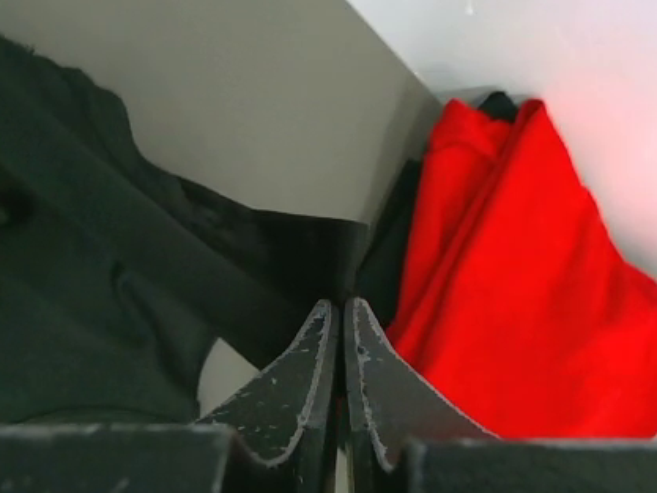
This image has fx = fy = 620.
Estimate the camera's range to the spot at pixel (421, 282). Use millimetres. 322 mm
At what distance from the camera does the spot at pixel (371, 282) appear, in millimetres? 334 mm
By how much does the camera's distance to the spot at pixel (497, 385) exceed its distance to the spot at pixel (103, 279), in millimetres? 48 mm
